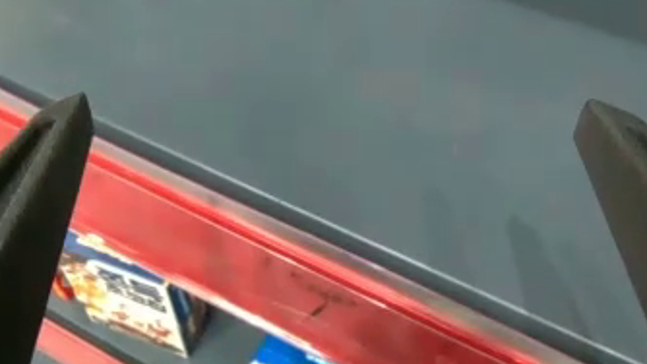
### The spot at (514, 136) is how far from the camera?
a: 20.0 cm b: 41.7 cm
a

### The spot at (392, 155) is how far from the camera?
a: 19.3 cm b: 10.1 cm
a

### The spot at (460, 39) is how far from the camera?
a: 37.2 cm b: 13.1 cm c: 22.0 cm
c

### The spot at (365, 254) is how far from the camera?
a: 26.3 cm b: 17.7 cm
b

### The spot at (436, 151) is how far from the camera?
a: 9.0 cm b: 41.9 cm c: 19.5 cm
c

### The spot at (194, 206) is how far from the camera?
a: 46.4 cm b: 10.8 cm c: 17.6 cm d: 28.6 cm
c

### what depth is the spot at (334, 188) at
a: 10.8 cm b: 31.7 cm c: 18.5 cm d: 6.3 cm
c

